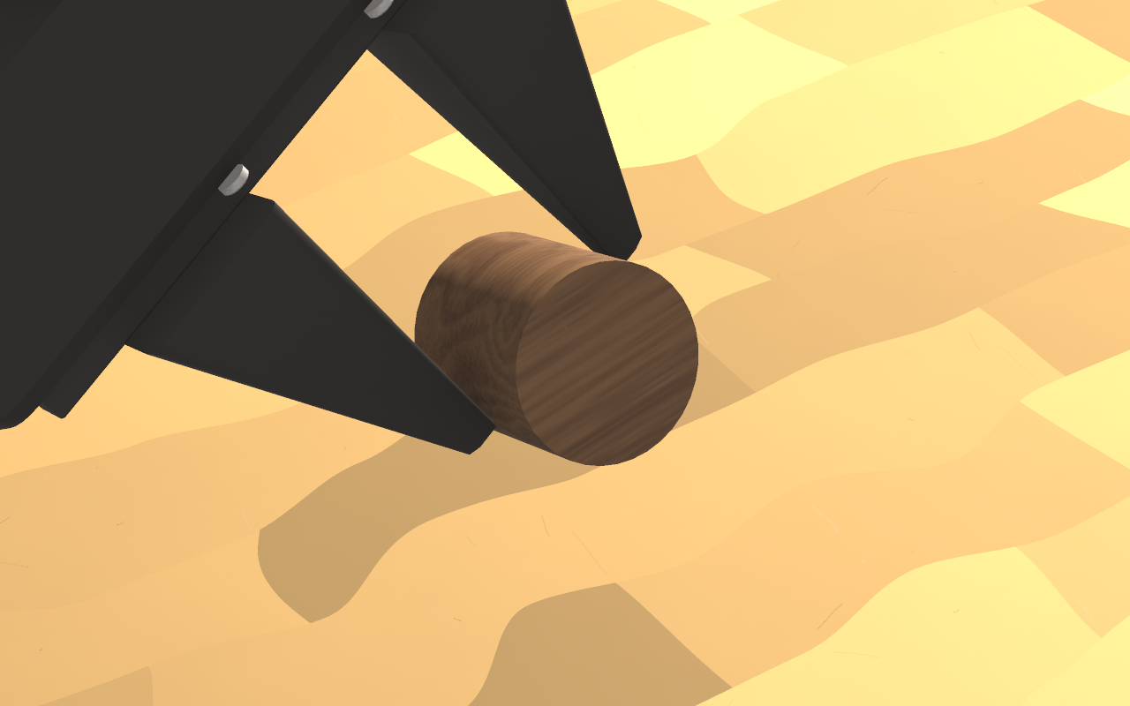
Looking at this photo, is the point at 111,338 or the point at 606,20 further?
the point at 606,20

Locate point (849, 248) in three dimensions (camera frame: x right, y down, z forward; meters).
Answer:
(0.109, -0.040, 1.213)

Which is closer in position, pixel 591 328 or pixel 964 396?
pixel 591 328

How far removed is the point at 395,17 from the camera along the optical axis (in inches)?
18.58

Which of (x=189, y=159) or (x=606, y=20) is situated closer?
(x=189, y=159)

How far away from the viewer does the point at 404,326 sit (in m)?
1.160

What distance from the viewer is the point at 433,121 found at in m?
1.287

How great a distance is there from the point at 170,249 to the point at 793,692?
55.9cm

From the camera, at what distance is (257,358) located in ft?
1.516

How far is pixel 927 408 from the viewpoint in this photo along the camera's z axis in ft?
3.689

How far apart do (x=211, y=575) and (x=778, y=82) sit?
1.307 ft

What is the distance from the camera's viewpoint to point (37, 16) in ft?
1.440

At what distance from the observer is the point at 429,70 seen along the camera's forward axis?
0.474m

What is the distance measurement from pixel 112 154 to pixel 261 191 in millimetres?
793

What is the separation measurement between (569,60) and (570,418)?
54 millimetres

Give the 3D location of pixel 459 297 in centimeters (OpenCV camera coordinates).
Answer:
(-1.6, -0.9, 49.6)

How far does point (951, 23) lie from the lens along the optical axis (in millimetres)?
1370

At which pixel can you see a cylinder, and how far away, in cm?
(561, 345), 47.9 cm
